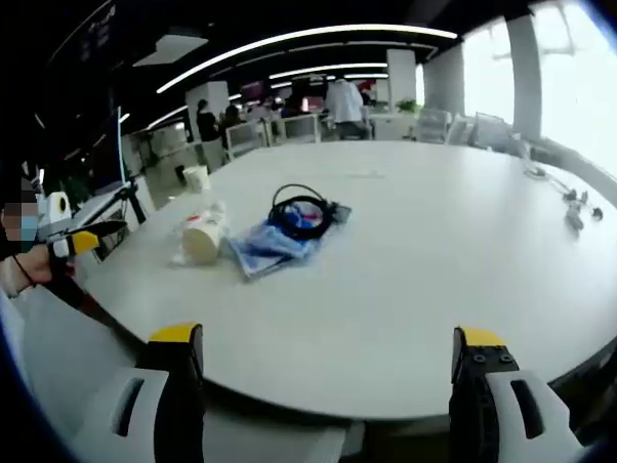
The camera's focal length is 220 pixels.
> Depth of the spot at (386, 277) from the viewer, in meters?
0.271
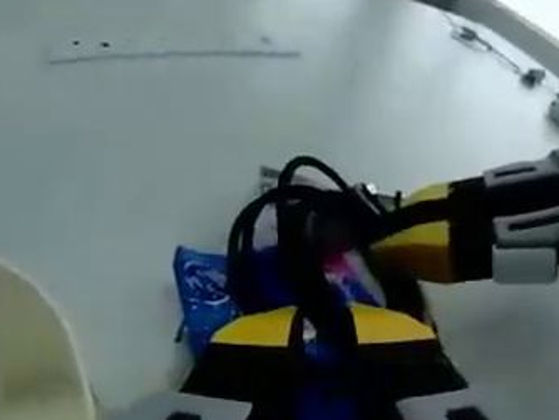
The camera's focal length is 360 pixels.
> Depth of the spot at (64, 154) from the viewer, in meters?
0.203
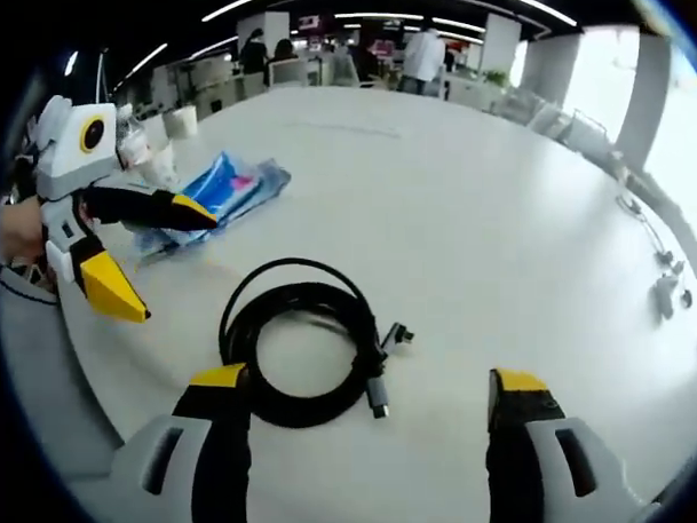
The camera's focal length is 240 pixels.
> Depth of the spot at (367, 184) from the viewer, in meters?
0.291
